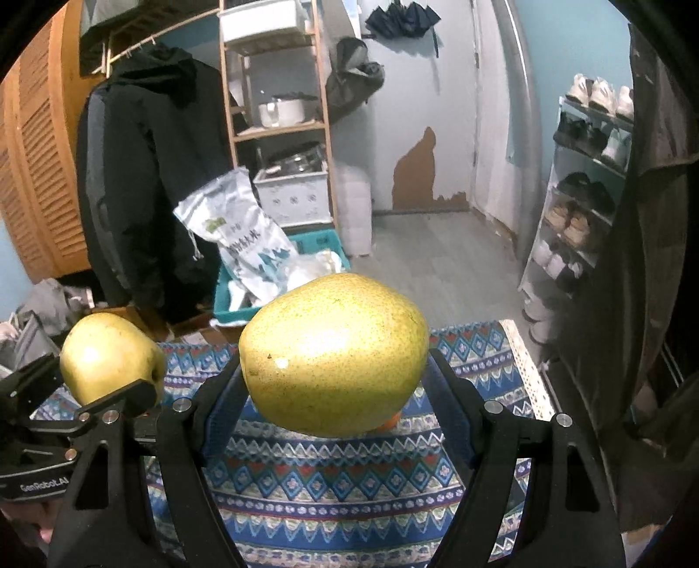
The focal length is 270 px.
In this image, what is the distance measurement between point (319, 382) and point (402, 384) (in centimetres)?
2.9

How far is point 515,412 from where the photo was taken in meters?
0.32

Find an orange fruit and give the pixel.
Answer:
[389, 422]

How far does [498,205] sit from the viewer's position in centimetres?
145.6

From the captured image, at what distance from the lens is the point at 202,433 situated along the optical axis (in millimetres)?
63

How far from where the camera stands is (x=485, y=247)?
4.444 feet

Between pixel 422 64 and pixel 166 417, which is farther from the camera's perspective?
pixel 422 64

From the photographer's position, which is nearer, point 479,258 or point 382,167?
point 479,258

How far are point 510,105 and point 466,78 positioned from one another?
317mm

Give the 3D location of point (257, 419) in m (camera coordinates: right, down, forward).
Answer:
(-0.126, 0.215, 0.372)

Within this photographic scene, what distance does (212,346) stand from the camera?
467 mm

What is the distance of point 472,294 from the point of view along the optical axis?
1.08 m

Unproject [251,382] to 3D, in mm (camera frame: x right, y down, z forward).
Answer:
(-31, 36, 88)

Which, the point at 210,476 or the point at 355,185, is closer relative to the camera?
the point at 210,476

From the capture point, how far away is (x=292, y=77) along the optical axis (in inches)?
31.14

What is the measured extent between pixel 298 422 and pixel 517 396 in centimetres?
41.9

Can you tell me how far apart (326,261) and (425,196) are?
133.0cm

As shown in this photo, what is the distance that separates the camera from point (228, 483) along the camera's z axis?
0.28 m
